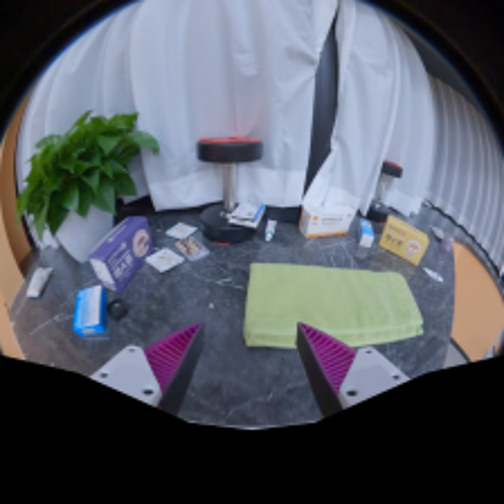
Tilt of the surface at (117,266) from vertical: 2°
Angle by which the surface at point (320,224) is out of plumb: 1°
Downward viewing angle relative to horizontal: 36°
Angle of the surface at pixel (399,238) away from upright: 3°
